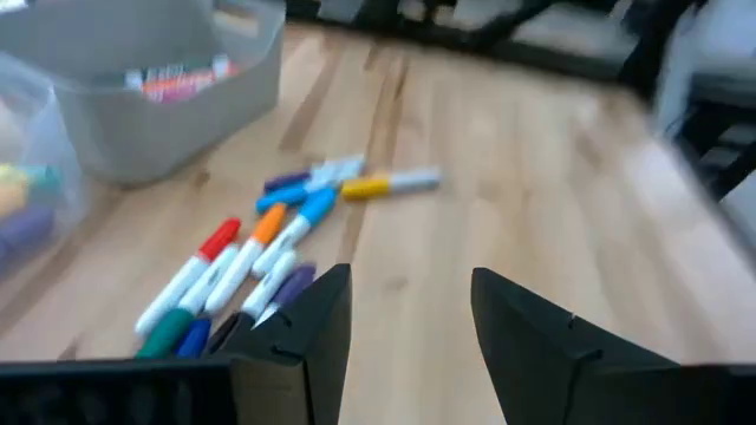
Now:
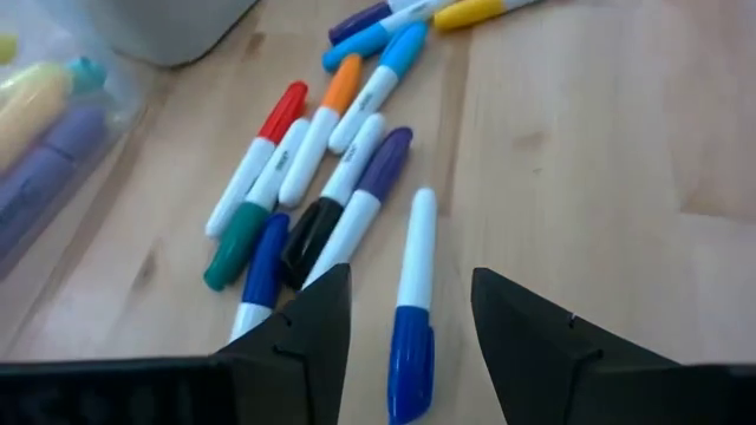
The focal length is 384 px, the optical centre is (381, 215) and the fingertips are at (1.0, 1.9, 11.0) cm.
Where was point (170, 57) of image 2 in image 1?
[127, 177]
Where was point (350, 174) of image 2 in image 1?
[265, 294]
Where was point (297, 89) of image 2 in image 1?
[232, 223]
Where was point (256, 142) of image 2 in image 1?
[193, 258]
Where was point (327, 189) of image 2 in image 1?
[246, 304]
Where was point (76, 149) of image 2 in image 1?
[20, 238]
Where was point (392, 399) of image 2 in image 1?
out of view
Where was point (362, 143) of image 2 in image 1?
[278, 270]
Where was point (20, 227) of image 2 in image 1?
out of view
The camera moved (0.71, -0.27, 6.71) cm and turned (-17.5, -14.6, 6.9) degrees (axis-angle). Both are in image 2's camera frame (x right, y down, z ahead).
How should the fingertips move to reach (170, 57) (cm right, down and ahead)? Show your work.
In image 1: (127, 177)
Lens distortion: small
With the camera's turn undone = (127, 177) rotated by (17.5, 14.6, -6.9) degrees = (230, 88)
Parallax in x = 230 − 170 = 60 px
Pixels from centre = 230 − 381 = -151 px
Depth = (focal length × move right − pixels from centre × move ahead) ÷ parallax = (384 × 0.71 − (-151) × 6.71) ÷ 60 = (272.64 − (-1013.21)) ÷ 60 = 1285.85 ÷ 60 = 21.4 cm
Right of the camera ≈ -11.9 cm
Down from the camera ≈ -8.9 cm
Offset = (right, down, depth) − fingertips = (-11.9, -8.9, 21.4) − (1.0, 1.9, 11.0) = (-12.9, -10.8, 10.4) cm
Between the fingers? no
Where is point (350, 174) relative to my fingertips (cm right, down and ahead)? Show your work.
In image 1: (265, 294)
Lens distortion: small
With the camera's turn undone = (265, 294) rotated by (17.5, 14.6, -6.9) degrees = (371, 181)
Parallax in x = 371 − 350 = 21 px
Pixels from centre = 371 − 381 = -10 px
Depth = (focal length × move right − pixels from centre × move ahead) ÷ parallax = (384 × 0.71 − (-10) × 6.71) ÷ 21 = (272.64 − (-67.1)) ÷ 21 = 339.74 ÷ 21 = 16.2 cm
Right of the camera = (x − centre x) × depth ÷ focal length = (350 − 381) × 16.2 ÷ 384 = -1.3 cm
Down from the camera = (y − centre y) × depth ÷ focal length = (174 − 215) × 16.2 ÷ 384 = -1.7 cm
Offset = (right, down, depth) − fingertips = (-1.3, -1.7, 16.2) − (1.0, 1.9, 11.0) = (-2.3, -3.6, 5.2) cm
Between the fingers? no
